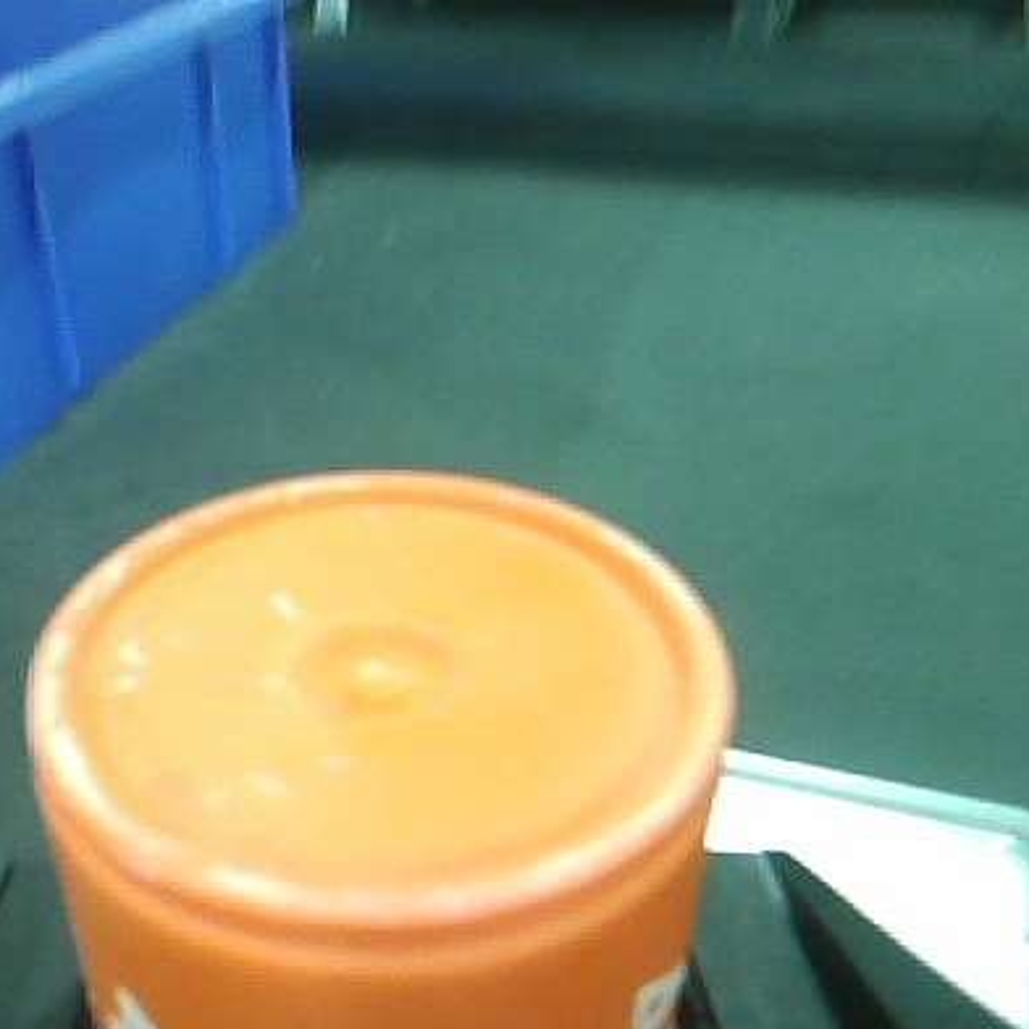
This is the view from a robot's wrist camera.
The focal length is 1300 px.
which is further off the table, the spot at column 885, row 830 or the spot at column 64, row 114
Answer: the spot at column 64, row 114
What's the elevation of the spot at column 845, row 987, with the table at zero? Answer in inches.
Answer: about 9.7 inches
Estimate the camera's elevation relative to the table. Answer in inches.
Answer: about 12.7 inches
